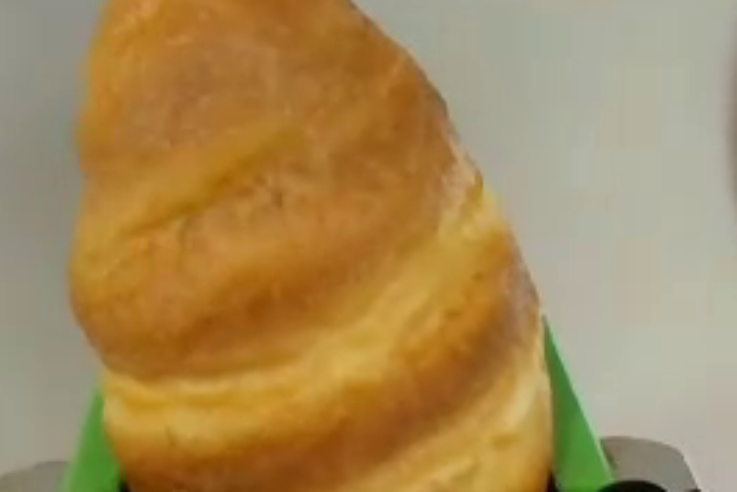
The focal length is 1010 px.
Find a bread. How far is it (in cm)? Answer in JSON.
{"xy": [305, 306], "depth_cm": 9.6}
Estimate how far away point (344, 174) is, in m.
0.098
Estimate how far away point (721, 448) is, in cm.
34.4
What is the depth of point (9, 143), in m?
0.308
